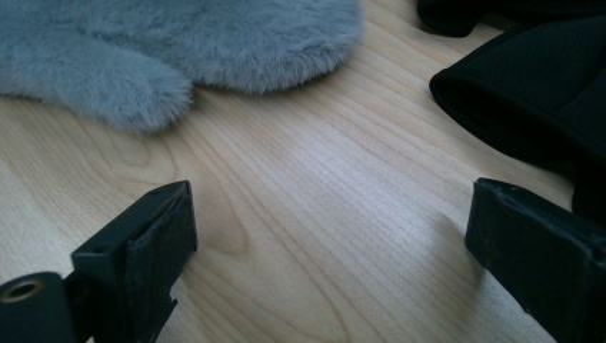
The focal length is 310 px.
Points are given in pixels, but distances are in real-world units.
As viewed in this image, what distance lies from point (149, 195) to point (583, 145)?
0.410ft

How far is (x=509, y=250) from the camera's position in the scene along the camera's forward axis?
0.238 ft

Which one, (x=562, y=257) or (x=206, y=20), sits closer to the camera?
(x=562, y=257)

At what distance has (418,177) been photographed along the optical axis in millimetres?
109

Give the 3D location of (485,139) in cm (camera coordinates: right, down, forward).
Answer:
(6.8, -1.2, 11.5)

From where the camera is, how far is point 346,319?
0.088m

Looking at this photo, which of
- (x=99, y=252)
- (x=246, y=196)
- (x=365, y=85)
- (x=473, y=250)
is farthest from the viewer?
(x=365, y=85)

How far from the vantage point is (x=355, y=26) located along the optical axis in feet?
0.435

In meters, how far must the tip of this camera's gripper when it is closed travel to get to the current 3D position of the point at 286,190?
0.015

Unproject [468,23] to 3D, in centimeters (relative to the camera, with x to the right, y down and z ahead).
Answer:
(7.5, -6.7, 14.1)

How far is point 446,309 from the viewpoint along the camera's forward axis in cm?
8.9

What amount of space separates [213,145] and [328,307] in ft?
0.226

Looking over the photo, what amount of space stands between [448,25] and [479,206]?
9.8 centimetres

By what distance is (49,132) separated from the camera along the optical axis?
11.9cm

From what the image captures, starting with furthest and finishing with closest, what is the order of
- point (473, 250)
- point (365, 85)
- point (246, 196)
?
point (365, 85) → point (246, 196) → point (473, 250)

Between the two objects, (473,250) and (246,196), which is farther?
(246,196)

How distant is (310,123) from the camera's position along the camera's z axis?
120 millimetres

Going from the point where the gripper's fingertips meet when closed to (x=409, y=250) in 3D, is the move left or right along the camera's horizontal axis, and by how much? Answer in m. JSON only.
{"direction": "right", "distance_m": 0.025}

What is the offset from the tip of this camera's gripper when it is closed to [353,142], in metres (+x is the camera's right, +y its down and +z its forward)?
(0.010, -0.017, 0.004)

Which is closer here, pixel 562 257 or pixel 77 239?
pixel 562 257

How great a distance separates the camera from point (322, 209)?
0.339 feet

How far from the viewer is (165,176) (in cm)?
11.0

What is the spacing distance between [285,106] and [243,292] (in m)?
0.071

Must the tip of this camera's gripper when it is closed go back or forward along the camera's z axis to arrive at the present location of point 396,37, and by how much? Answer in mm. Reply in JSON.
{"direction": "forward", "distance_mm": 32}

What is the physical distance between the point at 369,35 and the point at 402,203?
85mm

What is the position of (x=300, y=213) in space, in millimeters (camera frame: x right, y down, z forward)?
(-1, 14, 103)

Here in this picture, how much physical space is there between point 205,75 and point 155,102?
23 mm
